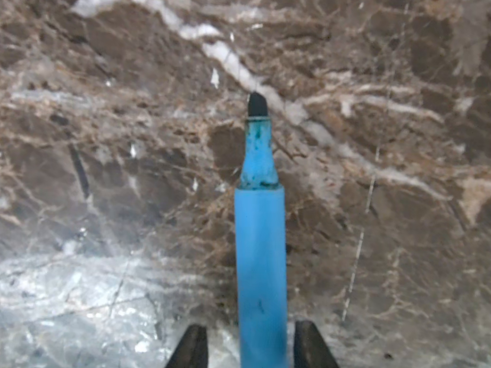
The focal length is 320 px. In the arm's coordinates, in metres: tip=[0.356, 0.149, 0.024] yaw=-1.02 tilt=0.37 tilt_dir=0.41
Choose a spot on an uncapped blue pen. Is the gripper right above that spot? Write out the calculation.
Uncapped blue pen: at (259, 246)
Going straight down, the gripper lands at: (251, 341)
Error right in the picture ≈ 0.002 m
Error up in the picture ≈ 0.028 m
Picture right, in the arm's axes = (cos(yaw), sin(yaw)) = (cos(-1.02), sin(-1.02)) = (0.523, -0.852)
Picture up, in the arm's axes = (-sin(yaw), cos(yaw)) = (0.852, 0.523)
Move = error right × picture right + error up × picture up = 0.002 × (0.523, -0.852) + 0.028 × (0.852, 0.523) = (0.025, 0.013) m
New position = tip + move = (0.356, 0.149) + (0.025, 0.013) = (0.381, 0.162) m
Length of the move = √(0.025² + 0.013²) = 0.028 m
Lined up (within 0.02 m)? 0.028 ≥ 0.02, so no
